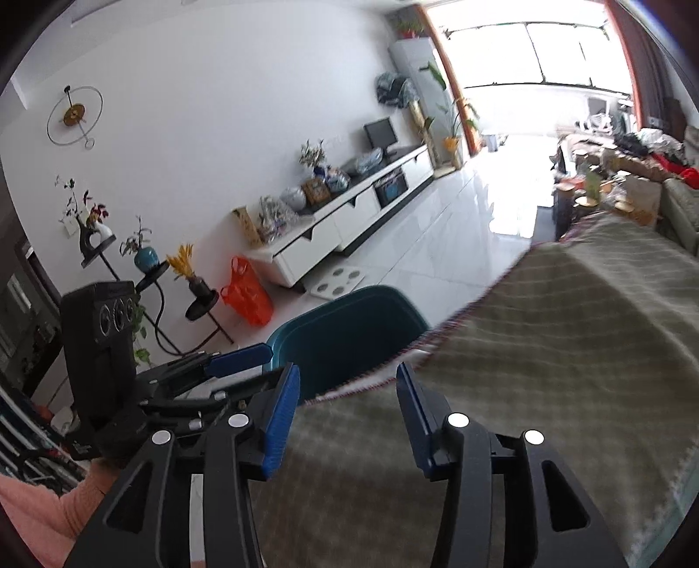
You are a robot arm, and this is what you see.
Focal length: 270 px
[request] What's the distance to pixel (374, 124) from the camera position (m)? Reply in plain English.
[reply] 2.16 meters.
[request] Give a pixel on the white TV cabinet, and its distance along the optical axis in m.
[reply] (332, 231), 1.75 meters
